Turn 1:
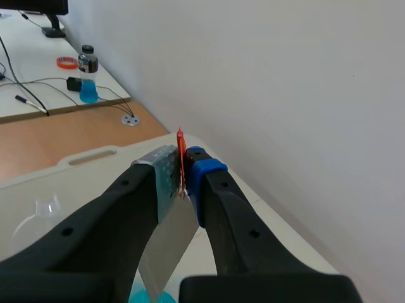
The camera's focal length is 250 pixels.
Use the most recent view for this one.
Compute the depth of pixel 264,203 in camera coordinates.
57.4 cm
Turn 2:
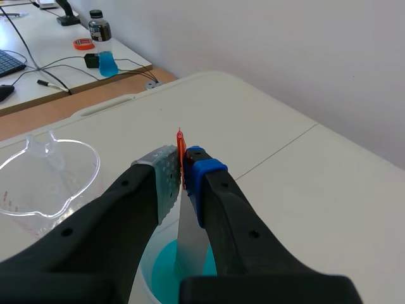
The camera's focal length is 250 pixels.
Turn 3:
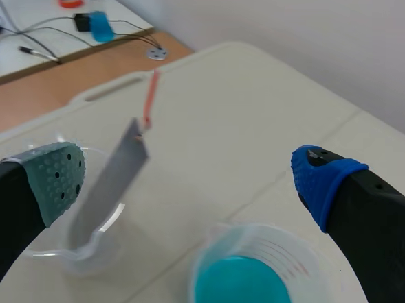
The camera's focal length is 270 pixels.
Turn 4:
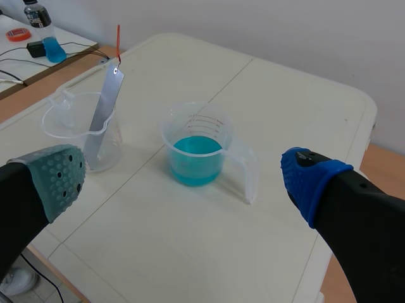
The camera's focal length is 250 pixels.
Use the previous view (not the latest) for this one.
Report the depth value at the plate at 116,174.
20.9 cm
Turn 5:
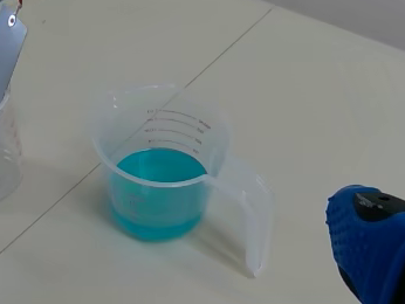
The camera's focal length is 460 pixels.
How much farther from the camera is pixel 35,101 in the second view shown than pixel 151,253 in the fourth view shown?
51.5 cm
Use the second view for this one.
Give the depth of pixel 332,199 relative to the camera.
32.8 cm
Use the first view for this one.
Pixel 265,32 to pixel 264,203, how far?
41.0 cm
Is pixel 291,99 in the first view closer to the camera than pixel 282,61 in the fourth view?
Yes
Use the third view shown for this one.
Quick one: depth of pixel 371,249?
7.6 cm
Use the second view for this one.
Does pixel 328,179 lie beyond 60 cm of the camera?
No
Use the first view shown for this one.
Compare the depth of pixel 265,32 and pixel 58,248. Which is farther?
Pixel 265,32
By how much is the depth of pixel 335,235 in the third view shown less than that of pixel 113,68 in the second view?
84.3 cm
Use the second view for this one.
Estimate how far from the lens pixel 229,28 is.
66.7 cm
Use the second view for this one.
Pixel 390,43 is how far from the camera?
42.3 cm
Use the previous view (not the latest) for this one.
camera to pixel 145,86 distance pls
50.6 cm
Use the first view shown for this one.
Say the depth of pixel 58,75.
107.2 cm
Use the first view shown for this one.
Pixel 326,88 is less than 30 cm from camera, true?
No
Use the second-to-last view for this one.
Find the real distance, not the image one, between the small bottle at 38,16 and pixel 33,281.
109.6 cm
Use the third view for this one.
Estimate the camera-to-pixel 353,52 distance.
49.9 cm
